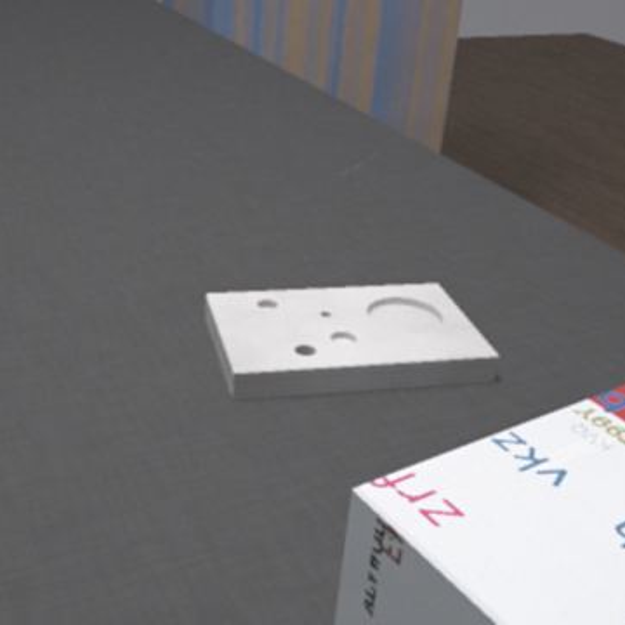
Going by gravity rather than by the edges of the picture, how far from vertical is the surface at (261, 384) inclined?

about 0 degrees

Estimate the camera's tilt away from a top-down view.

about 62 degrees

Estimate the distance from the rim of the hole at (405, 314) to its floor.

about 0.004 m

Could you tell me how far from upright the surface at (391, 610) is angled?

about 0 degrees

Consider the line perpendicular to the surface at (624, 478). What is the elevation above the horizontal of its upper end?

about 90 degrees

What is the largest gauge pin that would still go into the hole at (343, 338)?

about 0.010 m

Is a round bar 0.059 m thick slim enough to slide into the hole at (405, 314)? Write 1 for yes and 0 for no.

0

